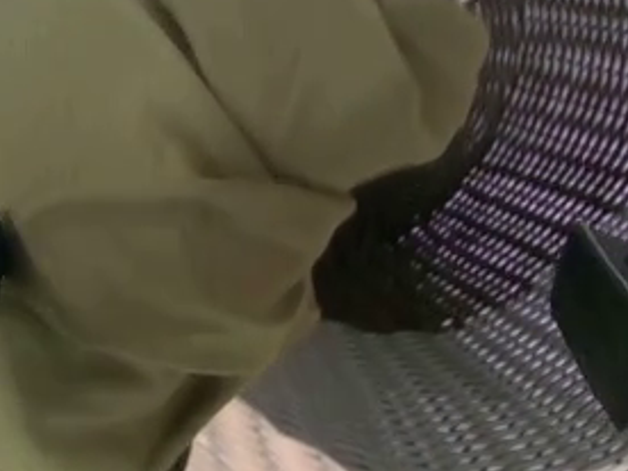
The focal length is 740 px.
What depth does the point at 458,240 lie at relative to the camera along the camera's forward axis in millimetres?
586

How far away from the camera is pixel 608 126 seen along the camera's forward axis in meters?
0.57

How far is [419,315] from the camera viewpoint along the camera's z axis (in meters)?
0.53

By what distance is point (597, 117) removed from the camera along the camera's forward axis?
0.57 metres

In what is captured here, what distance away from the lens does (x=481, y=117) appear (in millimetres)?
625

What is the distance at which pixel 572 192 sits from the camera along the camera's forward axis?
57.3 cm

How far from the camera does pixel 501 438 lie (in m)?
0.41

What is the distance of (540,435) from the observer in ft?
1.33

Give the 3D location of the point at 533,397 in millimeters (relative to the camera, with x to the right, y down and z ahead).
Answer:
(124, 93, 436)

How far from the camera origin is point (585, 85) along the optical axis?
0.57 metres
